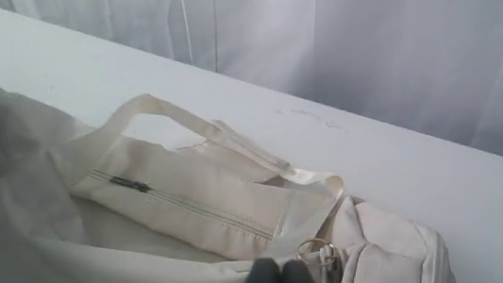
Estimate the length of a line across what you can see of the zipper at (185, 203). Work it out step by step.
Actual size ≈ 18.6 cm
Endpoints: (93, 171), (272, 234)
Size in the image = sqrt((272 - 93)^2 + (234 - 171)^2) = 190 px
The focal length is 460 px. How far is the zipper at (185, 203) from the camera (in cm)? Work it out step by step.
Depth = focal length * actual size / size in the image = 460 * 18.6 / 190 = 45.0 cm
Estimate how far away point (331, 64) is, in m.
0.63
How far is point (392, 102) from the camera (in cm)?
62.7
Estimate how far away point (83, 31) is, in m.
0.81
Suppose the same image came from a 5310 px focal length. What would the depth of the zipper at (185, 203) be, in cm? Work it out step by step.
Depth = focal length * actual size / size in the image = 5310 * 18.6 / 190 = 519.8 cm
